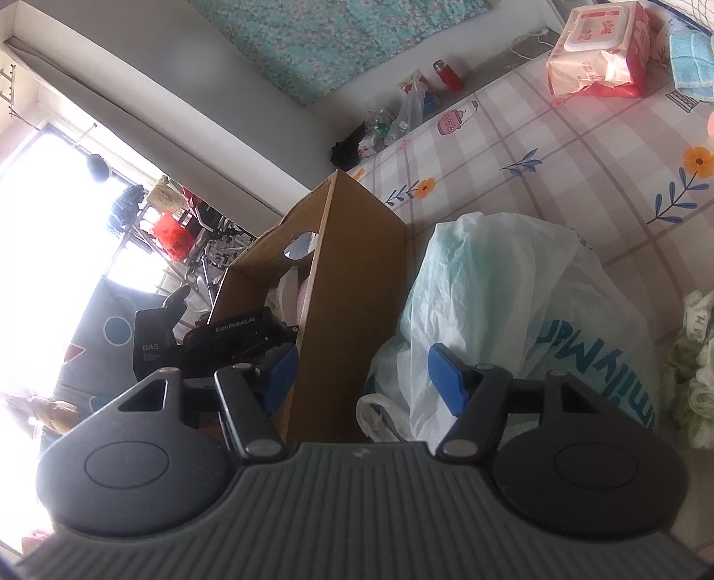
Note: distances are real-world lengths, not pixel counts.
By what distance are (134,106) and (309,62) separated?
1040 millimetres

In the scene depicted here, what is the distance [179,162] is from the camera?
62.01 inches

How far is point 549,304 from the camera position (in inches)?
6.35

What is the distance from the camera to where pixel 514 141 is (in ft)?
1.201

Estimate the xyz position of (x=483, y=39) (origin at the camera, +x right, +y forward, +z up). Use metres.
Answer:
(0.637, 1.362, 1.273)

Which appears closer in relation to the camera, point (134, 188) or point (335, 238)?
point (335, 238)

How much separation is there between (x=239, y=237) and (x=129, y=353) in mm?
1314

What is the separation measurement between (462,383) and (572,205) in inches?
10.14

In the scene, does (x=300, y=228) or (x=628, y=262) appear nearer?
(x=628, y=262)

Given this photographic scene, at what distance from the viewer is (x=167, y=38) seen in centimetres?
128.8

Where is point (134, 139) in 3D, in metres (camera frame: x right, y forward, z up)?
(-1.255, 1.404, 0.764)

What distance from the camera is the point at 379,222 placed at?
1.323 ft

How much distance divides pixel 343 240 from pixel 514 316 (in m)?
0.217

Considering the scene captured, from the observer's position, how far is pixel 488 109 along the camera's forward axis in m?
0.438

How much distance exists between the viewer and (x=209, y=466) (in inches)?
1.93

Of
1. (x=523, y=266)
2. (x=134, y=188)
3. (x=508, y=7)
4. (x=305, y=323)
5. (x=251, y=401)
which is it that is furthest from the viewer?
(x=134, y=188)

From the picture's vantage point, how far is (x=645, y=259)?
18.7 cm

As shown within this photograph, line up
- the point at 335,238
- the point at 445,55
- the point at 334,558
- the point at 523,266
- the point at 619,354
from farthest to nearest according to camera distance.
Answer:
the point at 445,55, the point at 335,238, the point at 523,266, the point at 619,354, the point at 334,558

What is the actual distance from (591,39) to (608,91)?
0.249 feet

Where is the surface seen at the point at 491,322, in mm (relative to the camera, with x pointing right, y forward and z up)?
(65, 161, -22)

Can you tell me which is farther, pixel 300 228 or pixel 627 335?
pixel 300 228

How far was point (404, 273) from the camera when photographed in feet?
1.314

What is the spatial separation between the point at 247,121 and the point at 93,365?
2.062 metres
